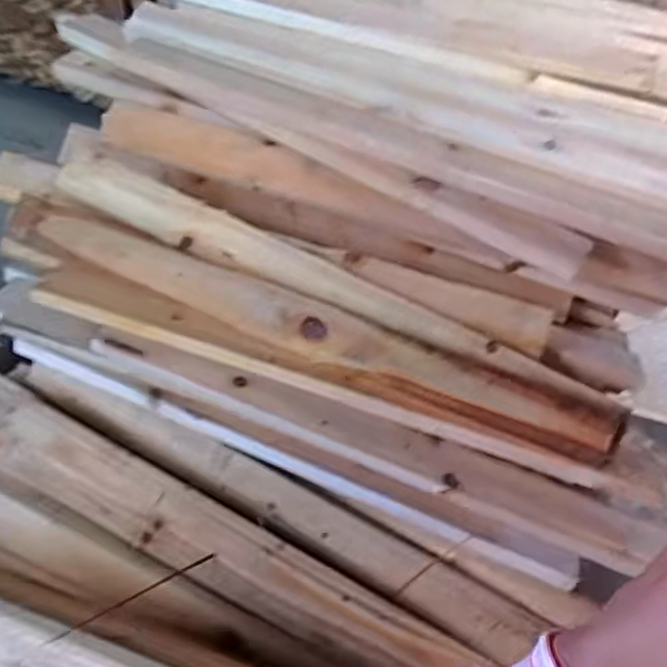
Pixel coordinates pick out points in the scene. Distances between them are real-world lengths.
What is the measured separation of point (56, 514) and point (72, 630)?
123 mm

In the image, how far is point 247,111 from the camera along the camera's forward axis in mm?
513

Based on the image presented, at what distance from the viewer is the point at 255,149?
20.52 inches

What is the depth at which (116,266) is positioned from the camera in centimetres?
49.7

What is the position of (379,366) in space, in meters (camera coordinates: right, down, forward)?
(0.034, 0.025, 0.467)

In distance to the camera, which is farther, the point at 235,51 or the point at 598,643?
the point at 235,51

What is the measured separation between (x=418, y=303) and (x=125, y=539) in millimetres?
300

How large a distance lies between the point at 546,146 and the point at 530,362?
6.86 inches

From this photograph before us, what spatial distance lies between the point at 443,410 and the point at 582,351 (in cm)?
13.6

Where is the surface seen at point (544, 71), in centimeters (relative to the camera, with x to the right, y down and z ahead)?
(19.1, -23.7, 56.6)

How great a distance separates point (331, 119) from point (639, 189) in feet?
0.81

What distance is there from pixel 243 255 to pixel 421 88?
209 millimetres

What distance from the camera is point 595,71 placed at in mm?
571

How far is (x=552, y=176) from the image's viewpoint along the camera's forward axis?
0.49 meters

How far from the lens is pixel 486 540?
1.550 feet

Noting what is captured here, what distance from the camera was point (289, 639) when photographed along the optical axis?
48.6 centimetres

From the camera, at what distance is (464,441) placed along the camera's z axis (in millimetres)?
466

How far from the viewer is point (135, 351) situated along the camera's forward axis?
48.5 cm

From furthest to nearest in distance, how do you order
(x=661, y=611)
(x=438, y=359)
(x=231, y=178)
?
1. (x=231, y=178)
2. (x=438, y=359)
3. (x=661, y=611)

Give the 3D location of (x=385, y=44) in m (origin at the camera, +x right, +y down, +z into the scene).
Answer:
(0.048, -0.267, 0.577)

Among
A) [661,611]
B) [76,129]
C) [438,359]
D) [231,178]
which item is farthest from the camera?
[76,129]

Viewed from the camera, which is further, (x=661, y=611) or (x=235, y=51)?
(x=235, y=51)

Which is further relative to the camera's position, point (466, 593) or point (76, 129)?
point (76, 129)
